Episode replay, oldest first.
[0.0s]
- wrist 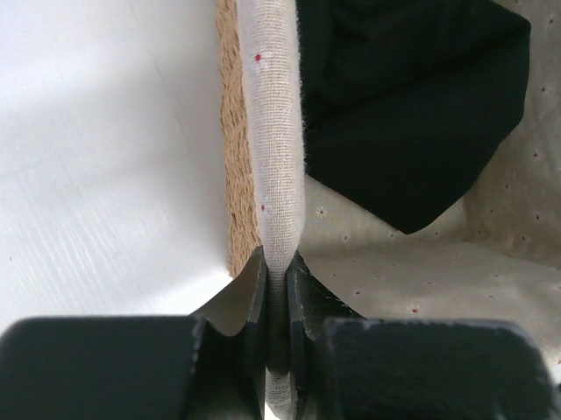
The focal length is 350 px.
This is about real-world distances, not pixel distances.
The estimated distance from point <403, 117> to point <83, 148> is 23.7 centimetres.
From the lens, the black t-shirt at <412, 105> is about 25.3 centimetres away.
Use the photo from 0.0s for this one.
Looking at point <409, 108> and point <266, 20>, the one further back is point <409, 108>.
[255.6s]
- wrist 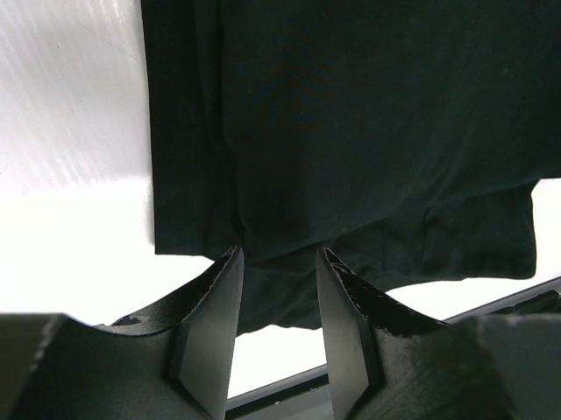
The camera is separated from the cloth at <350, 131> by 14.0 centimetres.
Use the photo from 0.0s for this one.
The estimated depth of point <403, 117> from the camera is 25.2 centimetres.
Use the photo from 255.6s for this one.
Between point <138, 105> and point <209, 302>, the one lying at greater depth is point <138, 105>.
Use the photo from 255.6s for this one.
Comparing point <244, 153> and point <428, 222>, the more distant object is point <428, 222>.
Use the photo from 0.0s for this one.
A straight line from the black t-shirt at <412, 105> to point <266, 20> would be 18.5 centimetres long.
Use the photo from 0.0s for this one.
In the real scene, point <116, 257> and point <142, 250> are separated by 2.0 centimetres, point to point.
